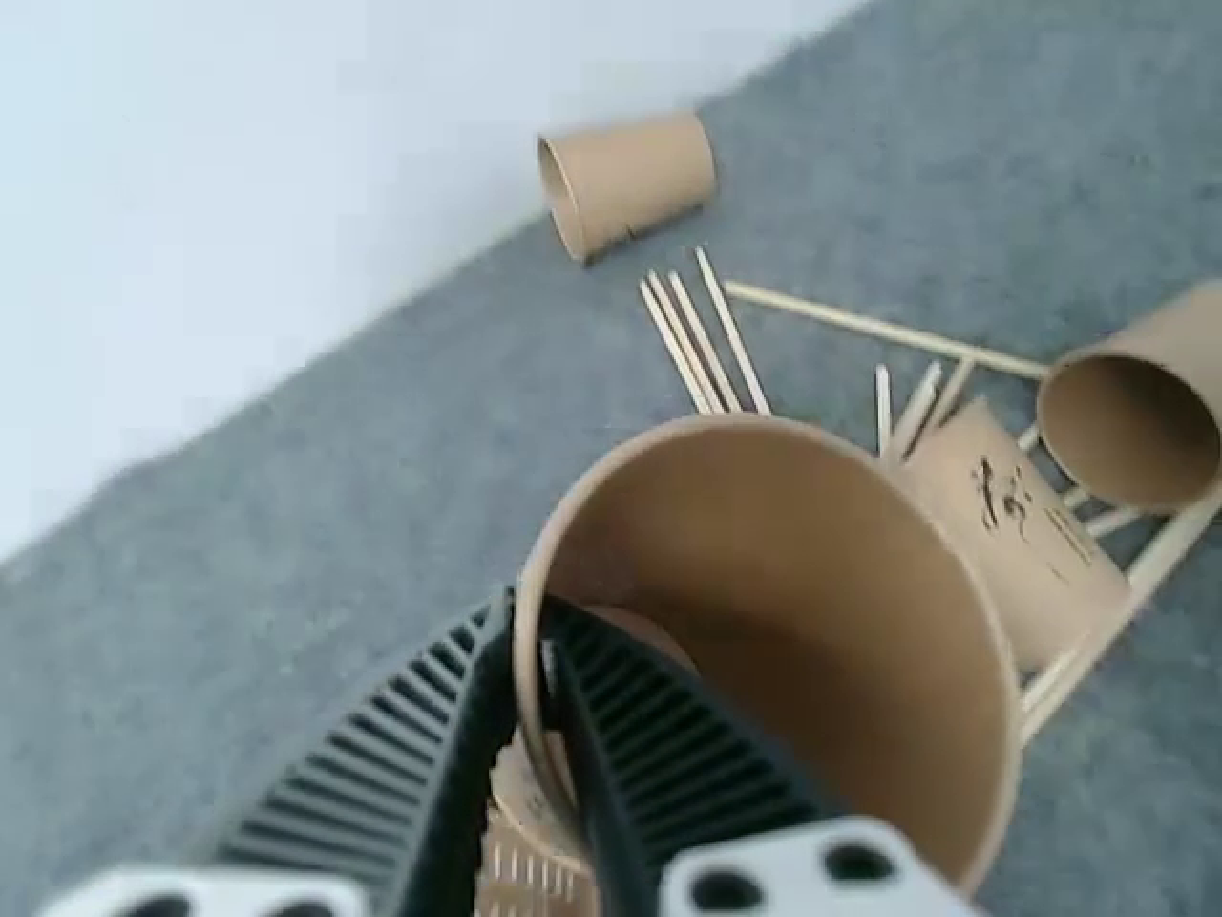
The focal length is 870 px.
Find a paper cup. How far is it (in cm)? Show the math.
Position in the image: (621, 180)
Endpoints: (620, 126), (638, 233)
Size in pixels = sqrt((638 - 620)^2 + (233 - 126)^2) = 109 px
True size: about 5.8 cm
Depth = focal length * true size / size in pixels = 870 * 5.8 / 109 = 46.3 cm
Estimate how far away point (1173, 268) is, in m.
0.396
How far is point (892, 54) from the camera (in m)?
0.461
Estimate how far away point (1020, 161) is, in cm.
42.7
